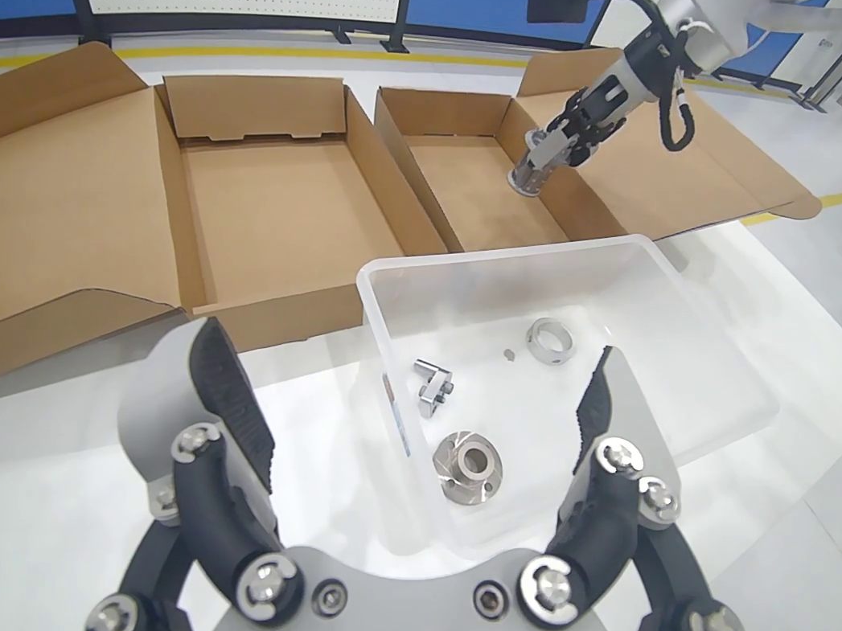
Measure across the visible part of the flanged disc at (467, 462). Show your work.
Real size ≈ 5.6 cm
Edge pixels: (457, 432), (481, 502)
Apparent size = √((481 − 457)² + (502 − 432)²) = 74 px
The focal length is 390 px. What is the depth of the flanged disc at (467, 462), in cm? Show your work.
Depth = focal length × real size ÷ apparent size = 390 × 5.6 ÷ 74 = 29.5 cm
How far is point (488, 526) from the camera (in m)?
0.291
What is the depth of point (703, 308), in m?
0.332
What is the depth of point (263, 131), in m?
0.469
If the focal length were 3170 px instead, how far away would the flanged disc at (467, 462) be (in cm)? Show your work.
Depth = focal length × real size ÷ apparent size = 3170 × 5.6 ÷ 74 = 239.9 cm
